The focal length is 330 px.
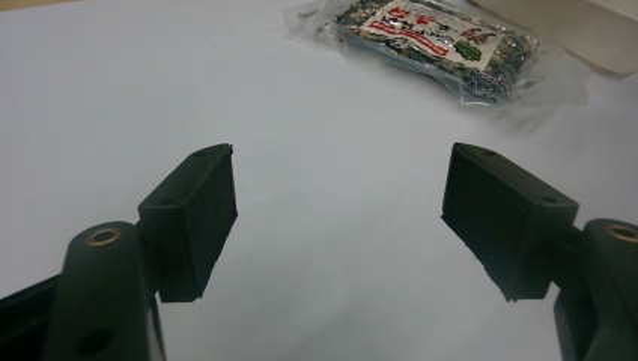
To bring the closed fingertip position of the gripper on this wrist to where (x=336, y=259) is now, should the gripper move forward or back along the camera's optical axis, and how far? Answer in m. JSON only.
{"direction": "forward", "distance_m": 0.063}

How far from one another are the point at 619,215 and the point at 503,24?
0.24 metres

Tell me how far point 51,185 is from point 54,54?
144 millimetres

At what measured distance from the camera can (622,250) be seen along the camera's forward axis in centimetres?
6.4

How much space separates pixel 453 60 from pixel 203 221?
0.891 feet

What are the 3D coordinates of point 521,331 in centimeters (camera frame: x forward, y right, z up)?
(15.8, 9.8, -7.3)

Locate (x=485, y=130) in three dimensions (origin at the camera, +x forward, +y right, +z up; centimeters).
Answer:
(25.4, 13.0, 4.0)

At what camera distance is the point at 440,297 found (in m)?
0.16

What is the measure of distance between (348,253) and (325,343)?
0.05 meters

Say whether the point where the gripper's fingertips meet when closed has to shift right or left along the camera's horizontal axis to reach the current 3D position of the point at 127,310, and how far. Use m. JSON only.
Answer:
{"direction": "left", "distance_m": 0.036}

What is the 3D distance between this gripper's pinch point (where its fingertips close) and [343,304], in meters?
0.08

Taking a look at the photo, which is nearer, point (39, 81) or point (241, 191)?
point (241, 191)

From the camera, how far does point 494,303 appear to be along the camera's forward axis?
0.543 ft

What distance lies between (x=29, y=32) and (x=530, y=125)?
425mm

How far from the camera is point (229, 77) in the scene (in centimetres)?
26.3

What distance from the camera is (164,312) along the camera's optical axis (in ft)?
0.47

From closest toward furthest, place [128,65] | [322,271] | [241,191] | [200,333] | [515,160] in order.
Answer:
[200,333] → [322,271] → [241,191] → [515,160] → [128,65]

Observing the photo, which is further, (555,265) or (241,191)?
(241,191)

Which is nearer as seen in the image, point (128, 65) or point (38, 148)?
point (38, 148)

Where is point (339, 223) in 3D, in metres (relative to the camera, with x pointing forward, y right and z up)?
(0.185, 0.011, -0.024)

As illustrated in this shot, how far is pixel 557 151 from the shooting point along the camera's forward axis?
0.813 ft

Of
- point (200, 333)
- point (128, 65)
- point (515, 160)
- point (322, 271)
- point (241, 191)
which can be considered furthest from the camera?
point (128, 65)

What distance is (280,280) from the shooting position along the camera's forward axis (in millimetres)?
160

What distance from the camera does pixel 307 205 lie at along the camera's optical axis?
190 mm

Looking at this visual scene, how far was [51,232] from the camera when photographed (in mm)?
163

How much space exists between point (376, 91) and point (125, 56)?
0.687 ft

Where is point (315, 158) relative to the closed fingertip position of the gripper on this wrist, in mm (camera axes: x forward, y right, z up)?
(107, -7, 10)
